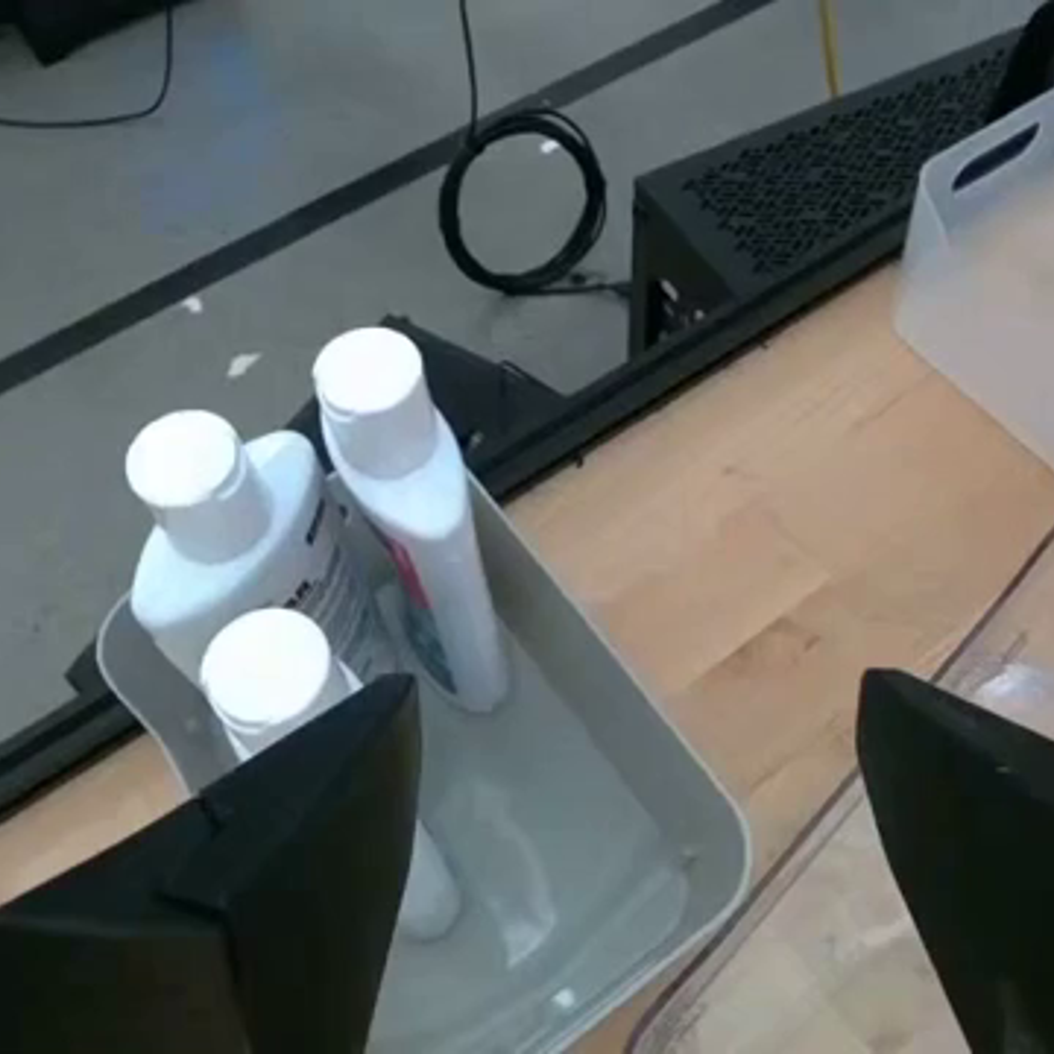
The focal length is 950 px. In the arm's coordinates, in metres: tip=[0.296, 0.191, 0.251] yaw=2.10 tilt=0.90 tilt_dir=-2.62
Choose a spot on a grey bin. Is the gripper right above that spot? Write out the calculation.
Grey bin: at (598, 791)
Spot straight below the gripper: (574, 981)
Offset right in the image ≈ 0.010 m
Offset up in the image ≈ 0.065 m
Image right, in the arm's axes = (cos(yaw), sin(yaw)) = (cos(2.10), sin(2.10)) = (-0.505, 0.863)
Image up, in the arm's axes = (-sin(yaw), cos(yaw)) = (-0.863, -0.505)
Move = offset right · image right + offset up · image up = 0.010 · (-0.505, 0.863) + 0.065 · (-0.863, -0.505) = (-0.061, -0.024) m
Goal = tip + move = (0.296, 0.191) + (-0.061, -0.024) = (0.235, 0.167) m
Length of the move = √((-0.061)² + (-0.024)²) = 0.066 m
Lined up (within 0.02 m)? 0.066 ≥ 0.02, so no
